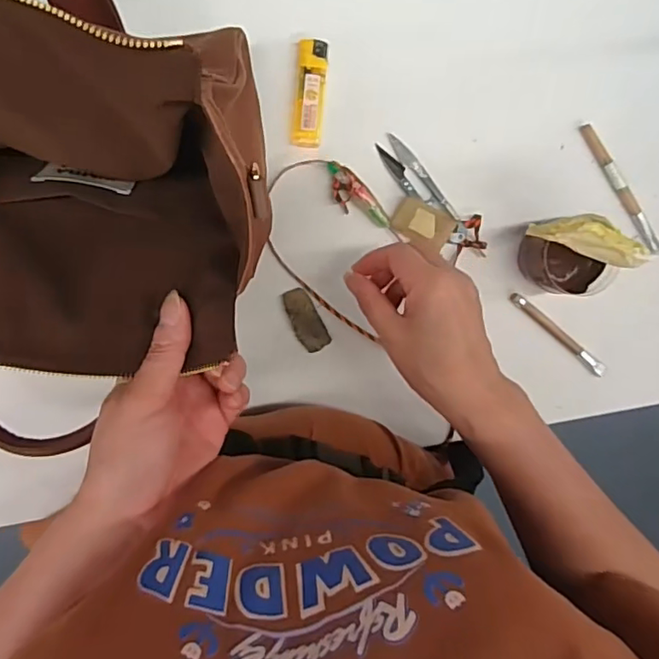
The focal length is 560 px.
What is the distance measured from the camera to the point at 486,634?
200 mm

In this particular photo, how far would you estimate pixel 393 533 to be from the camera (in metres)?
0.252

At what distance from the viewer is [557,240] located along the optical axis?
0.431 m

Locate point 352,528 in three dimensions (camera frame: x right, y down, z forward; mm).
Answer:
(10, 91, 263)

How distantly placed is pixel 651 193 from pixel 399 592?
455mm

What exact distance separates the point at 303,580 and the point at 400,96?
14.79 inches

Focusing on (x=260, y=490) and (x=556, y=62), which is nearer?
(x=260, y=490)

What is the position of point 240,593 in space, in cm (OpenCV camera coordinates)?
(-3.7, 10.7, 23.0)

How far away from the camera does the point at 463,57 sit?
471mm

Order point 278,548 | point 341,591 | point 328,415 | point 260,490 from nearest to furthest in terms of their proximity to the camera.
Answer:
point 341,591 < point 278,548 < point 260,490 < point 328,415

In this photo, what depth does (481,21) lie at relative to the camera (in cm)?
47.3

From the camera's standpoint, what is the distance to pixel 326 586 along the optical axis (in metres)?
0.230

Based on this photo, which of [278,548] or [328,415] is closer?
[278,548]

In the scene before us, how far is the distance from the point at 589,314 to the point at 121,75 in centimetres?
43.4

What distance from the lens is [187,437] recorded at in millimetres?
304

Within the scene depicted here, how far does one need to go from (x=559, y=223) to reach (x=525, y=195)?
54mm

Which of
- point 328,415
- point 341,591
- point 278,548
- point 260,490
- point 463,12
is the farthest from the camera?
point 463,12

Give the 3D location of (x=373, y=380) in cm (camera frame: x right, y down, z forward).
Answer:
(3.6, 4.3, 48.6)

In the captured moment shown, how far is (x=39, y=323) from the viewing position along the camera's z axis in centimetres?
29.4

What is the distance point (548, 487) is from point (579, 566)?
47 millimetres

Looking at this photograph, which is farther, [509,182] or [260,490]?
[509,182]

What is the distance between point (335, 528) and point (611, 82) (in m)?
0.447

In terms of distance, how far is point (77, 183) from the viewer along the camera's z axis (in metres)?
0.327
